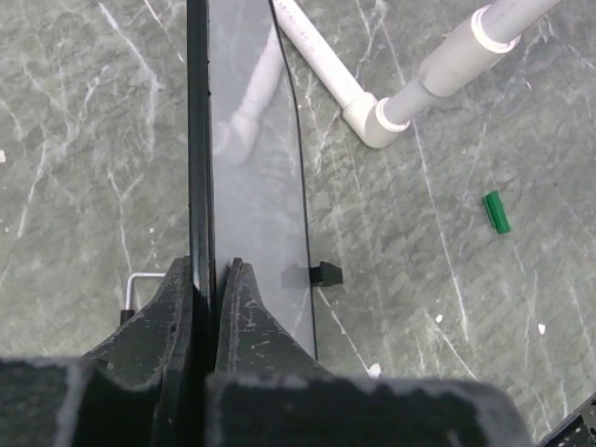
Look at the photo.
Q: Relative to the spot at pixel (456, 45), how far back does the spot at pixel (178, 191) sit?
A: 2.9 inches
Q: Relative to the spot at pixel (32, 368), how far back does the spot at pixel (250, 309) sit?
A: 2.7 inches
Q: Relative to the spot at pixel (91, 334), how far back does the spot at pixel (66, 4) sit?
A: 2.5 inches
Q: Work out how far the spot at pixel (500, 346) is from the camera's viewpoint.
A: 19.0 inches
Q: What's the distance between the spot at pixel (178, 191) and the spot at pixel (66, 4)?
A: 8.0 inches
